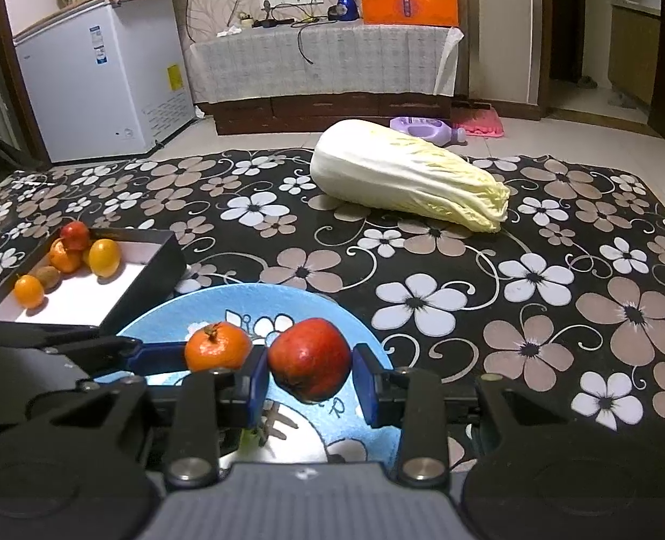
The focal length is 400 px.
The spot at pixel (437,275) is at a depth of 33.0 cm.
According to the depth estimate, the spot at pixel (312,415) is 23.2 cm from the camera.
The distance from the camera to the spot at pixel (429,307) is 30.4 cm.
